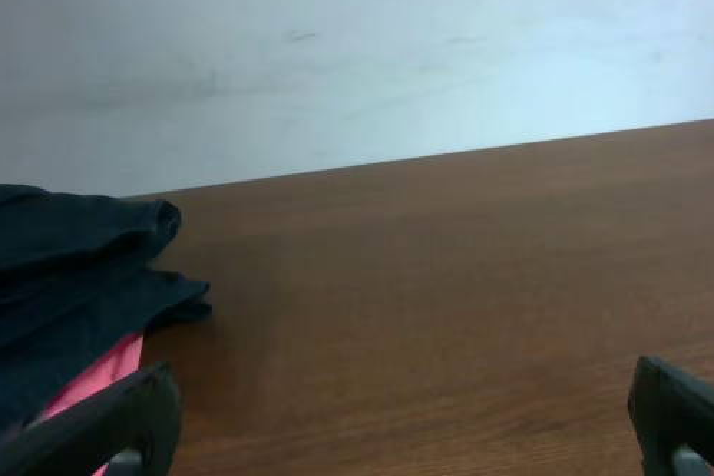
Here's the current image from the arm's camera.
[INFO] the clothes at (x=35, y=304) side relative to gripper (left/right): left
[INFO] remaining stroke from the jaw tips to the clothes at (x=35, y=304): 5 inches
